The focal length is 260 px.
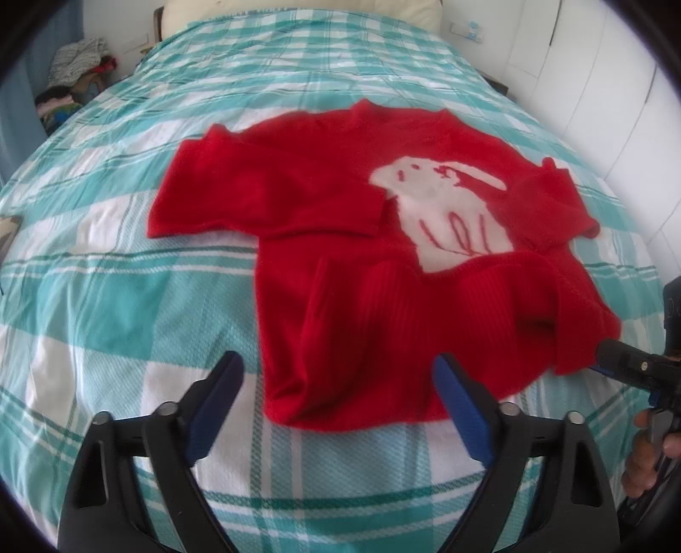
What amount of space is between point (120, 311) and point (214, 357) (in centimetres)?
9.0

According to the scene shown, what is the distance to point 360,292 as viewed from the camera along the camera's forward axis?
146mm

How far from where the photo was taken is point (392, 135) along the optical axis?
11.06 inches

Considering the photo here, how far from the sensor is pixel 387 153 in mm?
258

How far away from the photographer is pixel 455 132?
294mm

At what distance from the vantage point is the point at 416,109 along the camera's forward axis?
0.320 meters

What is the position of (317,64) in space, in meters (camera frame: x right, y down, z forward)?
(-0.057, -0.636, 0.565)

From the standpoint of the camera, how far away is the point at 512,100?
117.6cm

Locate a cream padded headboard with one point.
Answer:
(234, 5)

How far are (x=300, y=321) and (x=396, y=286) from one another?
6.0 centimetres

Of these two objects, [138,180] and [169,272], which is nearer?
[169,272]

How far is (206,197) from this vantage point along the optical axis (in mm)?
195

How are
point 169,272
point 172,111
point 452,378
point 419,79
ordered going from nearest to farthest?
point 452,378, point 169,272, point 172,111, point 419,79

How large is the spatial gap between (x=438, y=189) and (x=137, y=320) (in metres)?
0.280

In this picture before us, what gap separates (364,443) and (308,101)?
414mm

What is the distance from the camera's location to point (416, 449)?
12.2 cm

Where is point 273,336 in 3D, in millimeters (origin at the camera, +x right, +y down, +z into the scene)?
(-37, 31, 148)

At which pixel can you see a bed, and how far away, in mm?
(127, 297), 152 mm

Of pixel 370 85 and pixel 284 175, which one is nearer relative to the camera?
pixel 284 175
